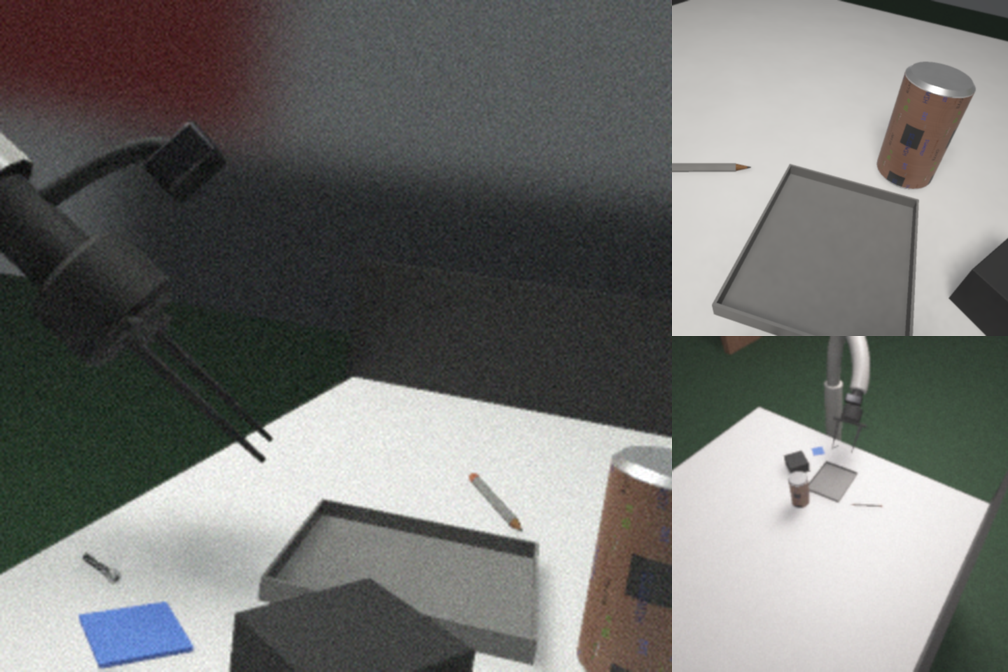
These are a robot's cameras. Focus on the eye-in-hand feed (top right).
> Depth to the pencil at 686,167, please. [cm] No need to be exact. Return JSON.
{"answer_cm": 32}
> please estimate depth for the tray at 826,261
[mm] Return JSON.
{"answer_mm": 268}
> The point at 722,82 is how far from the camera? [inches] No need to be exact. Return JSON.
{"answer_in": 18}
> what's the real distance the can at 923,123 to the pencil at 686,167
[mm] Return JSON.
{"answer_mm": 237}
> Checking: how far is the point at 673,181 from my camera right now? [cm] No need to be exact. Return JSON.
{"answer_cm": 31}
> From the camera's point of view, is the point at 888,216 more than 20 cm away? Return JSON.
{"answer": true}
